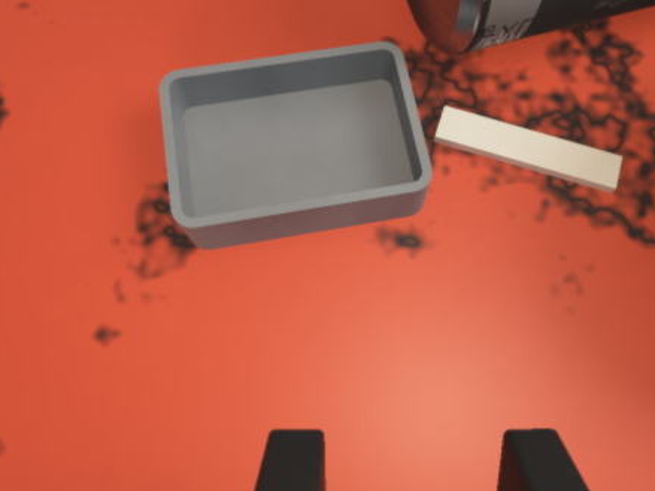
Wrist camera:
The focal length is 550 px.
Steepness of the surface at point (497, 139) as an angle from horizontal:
0 deg
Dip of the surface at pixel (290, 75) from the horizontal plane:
90 deg
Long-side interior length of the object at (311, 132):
7.2 cm
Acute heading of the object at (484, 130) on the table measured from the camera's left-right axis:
19 deg
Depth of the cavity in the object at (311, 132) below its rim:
1.5 cm
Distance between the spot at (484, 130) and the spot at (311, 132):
5.9 cm
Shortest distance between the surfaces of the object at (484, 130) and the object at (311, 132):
0.8 cm
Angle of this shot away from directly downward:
21 deg
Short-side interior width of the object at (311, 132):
4.9 cm
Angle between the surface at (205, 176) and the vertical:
90 deg
